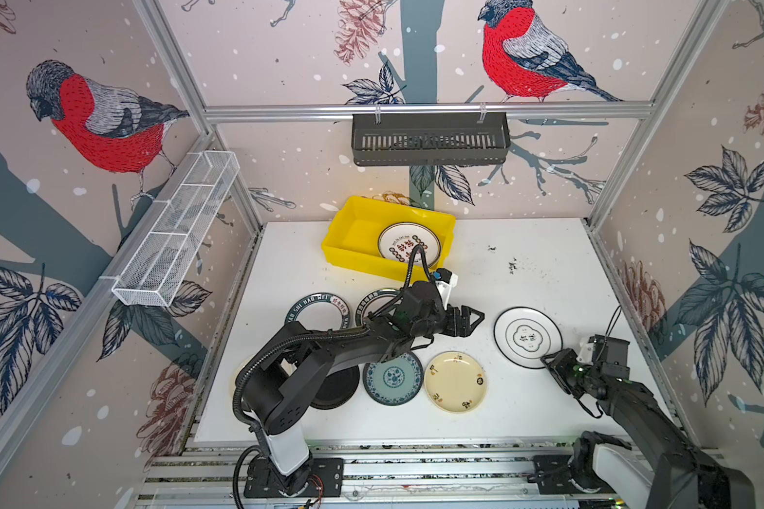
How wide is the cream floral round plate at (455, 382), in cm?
15.8
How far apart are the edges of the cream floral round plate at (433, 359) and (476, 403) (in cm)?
14.3
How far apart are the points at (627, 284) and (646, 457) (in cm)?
72.4
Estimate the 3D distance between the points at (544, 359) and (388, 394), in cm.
39.3
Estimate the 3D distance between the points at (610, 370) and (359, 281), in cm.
69.3
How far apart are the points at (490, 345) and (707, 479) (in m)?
0.532
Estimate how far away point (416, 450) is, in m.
0.799
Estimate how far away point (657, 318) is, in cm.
96.9
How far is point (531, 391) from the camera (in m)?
0.875
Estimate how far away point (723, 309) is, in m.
0.748
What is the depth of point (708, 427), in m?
0.830
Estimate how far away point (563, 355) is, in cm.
80.1
